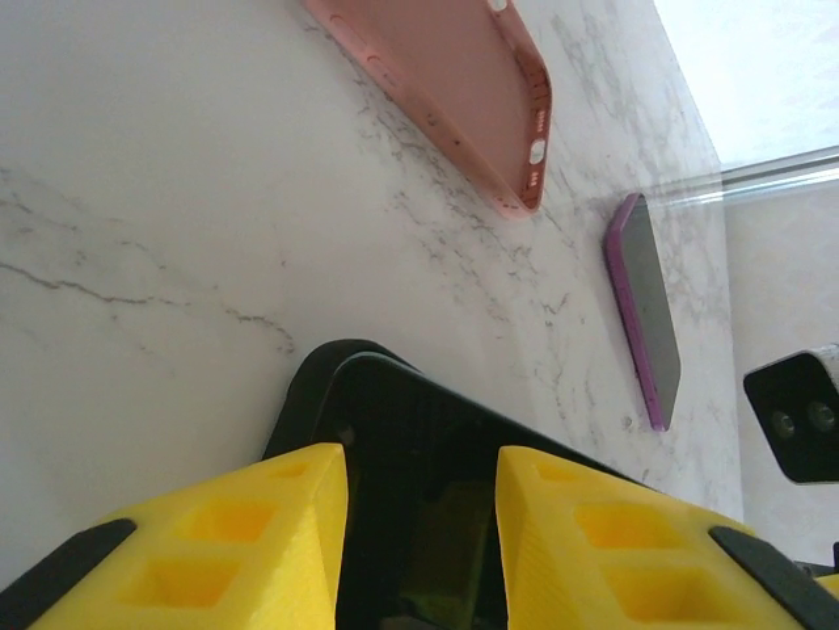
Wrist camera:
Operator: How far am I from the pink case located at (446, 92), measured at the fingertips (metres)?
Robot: Roughly 0.13 metres.
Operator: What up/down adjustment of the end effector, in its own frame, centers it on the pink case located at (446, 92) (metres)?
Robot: Up by 0.05 metres.
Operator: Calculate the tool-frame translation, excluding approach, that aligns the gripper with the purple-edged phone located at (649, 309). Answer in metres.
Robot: Right by 0.14 metres, down by 0.08 metres.
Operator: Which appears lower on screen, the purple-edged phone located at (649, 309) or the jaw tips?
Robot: The jaw tips.
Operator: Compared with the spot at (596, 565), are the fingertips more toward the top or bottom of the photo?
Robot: Top.
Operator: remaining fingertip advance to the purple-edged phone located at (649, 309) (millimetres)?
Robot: Roughly 209 millimetres.
